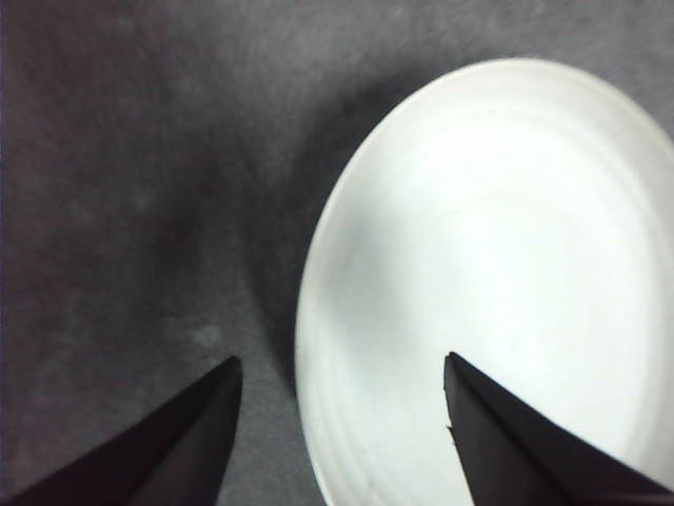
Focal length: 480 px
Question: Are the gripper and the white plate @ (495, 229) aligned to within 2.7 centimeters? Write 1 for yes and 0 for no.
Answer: 0

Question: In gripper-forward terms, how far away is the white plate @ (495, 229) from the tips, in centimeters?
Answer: Roughly 9.2 centimeters.

